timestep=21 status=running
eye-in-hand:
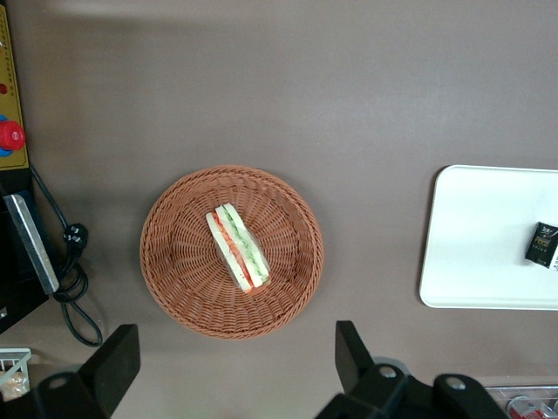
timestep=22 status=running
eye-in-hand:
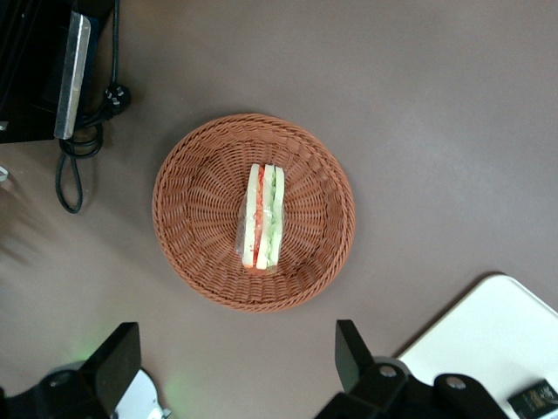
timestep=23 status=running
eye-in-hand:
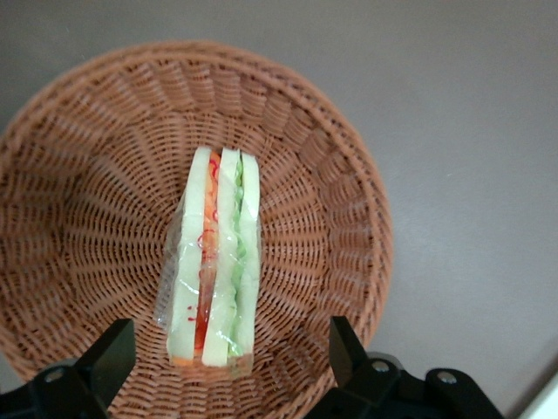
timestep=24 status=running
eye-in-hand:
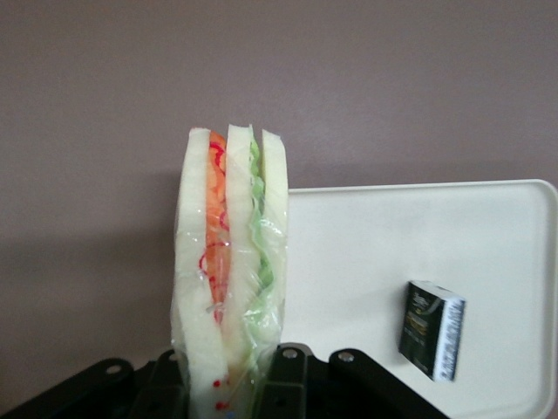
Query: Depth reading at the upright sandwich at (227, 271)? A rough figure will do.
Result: Somewhere near 137 mm.
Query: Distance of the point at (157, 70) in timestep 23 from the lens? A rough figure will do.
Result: I'd estimate 237 mm.
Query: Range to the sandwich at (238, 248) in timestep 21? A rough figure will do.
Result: 507 mm or so.
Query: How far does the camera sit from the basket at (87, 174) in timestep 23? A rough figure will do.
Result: Looks like 272 mm.
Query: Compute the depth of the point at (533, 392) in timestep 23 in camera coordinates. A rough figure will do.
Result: Somewhere near 329 mm.
